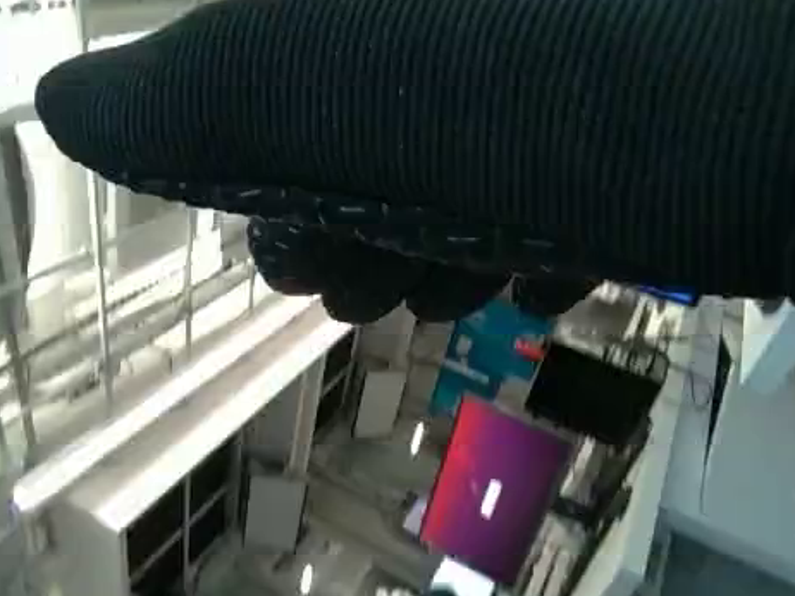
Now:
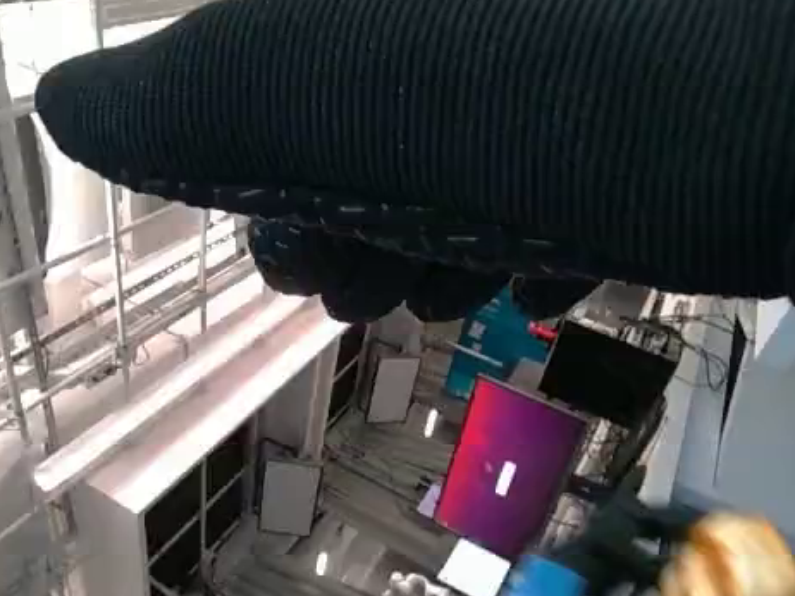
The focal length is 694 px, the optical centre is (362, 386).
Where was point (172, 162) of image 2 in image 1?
on the gripper
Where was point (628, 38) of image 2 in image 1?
on the gripper
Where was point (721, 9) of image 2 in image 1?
on the gripper
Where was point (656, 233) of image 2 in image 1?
on the gripper
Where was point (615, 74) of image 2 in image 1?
on the gripper
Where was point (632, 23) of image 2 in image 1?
on the gripper
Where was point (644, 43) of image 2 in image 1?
on the gripper
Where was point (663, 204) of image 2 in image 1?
on the gripper
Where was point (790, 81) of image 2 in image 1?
on the gripper
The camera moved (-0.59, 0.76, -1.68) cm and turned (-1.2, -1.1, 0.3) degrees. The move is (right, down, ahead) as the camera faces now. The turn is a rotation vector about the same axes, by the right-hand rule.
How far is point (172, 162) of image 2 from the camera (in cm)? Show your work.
Same point in image 1: it moves with the camera, so can't triangulate
Depth by eye ≈ 8.7 cm
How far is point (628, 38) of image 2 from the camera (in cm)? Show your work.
Same point in image 1: it moves with the camera, so can't triangulate
Depth by eye ≈ 7.0 cm
